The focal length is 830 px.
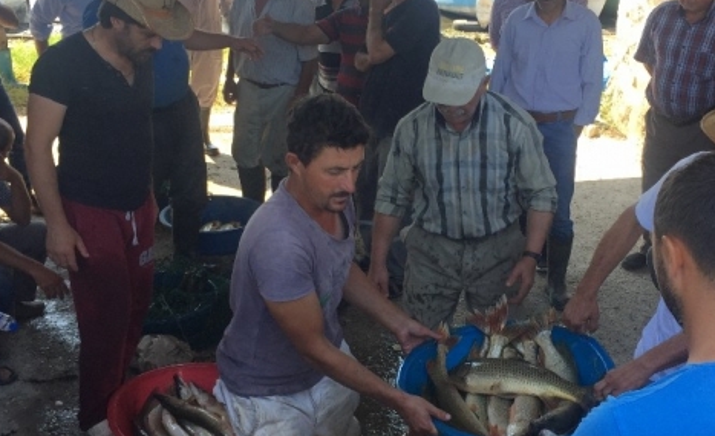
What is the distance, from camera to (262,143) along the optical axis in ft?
22.3

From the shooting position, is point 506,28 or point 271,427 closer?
point 271,427

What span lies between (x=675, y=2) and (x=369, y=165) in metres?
2.57

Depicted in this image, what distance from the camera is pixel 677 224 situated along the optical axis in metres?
1.93

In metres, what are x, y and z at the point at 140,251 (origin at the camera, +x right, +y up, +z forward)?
(-1.14, -0.18, 4.48)

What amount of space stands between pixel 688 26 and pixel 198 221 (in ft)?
12.8

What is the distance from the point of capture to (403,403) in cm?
305

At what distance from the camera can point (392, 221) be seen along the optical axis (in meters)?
4.29

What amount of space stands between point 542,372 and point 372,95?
2.93 m

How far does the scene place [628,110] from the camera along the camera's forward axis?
942 centimetres

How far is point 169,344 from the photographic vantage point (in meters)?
5.22

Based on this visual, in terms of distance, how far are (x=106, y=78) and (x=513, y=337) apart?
89.5 inches

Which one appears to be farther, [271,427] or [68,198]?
[68,198]

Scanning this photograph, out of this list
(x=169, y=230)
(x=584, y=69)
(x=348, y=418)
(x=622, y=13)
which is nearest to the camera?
(x=348, y=418)

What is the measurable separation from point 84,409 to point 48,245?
987 millimetres

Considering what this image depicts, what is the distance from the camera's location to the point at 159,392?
4500 millimetres

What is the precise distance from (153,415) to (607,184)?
5.46 metres

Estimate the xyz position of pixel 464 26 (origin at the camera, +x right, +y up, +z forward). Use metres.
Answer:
(2.45, 4.37, 18.78)

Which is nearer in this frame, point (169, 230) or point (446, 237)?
point (446, 237)

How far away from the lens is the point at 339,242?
10.7ft

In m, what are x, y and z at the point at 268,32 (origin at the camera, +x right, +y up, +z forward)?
(-0.69, 1.44, 6.49)

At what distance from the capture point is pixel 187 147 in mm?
6230

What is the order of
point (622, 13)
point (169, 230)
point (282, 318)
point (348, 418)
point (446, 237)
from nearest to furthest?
point (282, 318) < point (348, 418) < point (446, 237) < point (169, 230) < point (622, 13)
